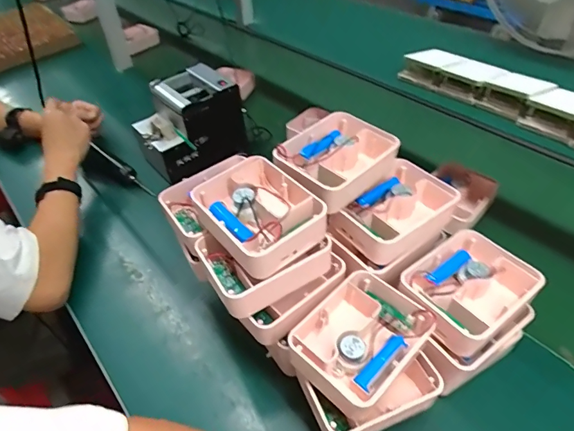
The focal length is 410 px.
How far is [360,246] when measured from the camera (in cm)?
46.7

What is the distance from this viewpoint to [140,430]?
13.78 inches

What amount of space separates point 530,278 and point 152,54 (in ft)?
3.852

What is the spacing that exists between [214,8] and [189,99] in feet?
3.668

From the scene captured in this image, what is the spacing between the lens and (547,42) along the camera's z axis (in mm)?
1197

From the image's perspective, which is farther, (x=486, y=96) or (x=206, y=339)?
(x=486, y=96)

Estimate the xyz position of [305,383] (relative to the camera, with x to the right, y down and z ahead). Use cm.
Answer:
(1.9, 17.1, 42.1)

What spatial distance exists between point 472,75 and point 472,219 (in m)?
0.445

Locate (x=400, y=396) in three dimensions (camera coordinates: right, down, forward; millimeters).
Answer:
(111, 177, 409)

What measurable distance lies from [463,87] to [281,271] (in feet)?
2.492

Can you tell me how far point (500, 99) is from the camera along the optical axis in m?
0.909

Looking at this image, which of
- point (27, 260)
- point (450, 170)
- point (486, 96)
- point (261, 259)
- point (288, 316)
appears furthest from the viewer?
point (486, 96)

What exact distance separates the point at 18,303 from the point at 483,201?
2.306 ft

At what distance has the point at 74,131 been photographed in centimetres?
72.2

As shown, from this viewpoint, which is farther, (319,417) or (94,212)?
(94,212)

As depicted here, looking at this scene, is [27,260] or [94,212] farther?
[94,212]

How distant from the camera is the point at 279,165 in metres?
0.472

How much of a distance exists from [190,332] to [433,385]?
31.1 cm

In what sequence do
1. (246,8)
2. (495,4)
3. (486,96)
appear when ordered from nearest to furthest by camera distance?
(486,96)
(495,4)
(246,8)

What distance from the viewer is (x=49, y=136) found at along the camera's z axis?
0.731m

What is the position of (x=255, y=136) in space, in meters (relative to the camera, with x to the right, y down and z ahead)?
(-0.065, -0.162, 0.831)

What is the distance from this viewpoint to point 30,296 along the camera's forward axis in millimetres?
535

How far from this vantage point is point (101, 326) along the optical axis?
0.577 meters
